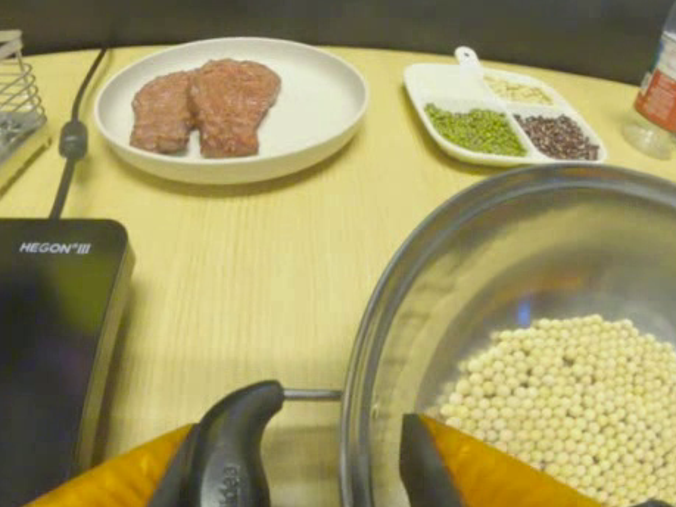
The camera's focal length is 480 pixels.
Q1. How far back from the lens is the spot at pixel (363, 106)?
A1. ~30.8 centimeters

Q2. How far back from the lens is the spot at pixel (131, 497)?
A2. ~9.5 centimeters

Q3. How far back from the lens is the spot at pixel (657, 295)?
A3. ~22.2 centimeters

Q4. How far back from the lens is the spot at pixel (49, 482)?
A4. ~11.0 centimeters

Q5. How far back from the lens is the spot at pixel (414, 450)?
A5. ~12.8 centimeters

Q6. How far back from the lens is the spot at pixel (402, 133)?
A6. ~34.9 centimeters

